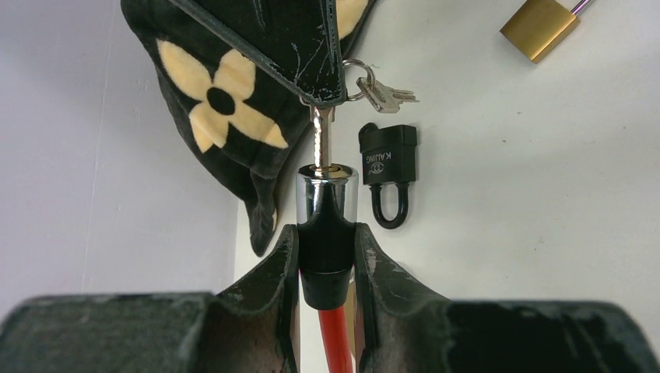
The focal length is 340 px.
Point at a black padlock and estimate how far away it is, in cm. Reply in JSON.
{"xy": [388, 144], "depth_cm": 28.9}
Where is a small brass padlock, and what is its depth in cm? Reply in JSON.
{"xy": [542, 23], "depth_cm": 20.9}
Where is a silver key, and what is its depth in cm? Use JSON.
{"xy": [384, 93], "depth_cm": 14.7}
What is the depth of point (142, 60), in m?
0.618
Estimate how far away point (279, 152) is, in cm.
42.2
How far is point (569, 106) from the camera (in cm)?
20.1
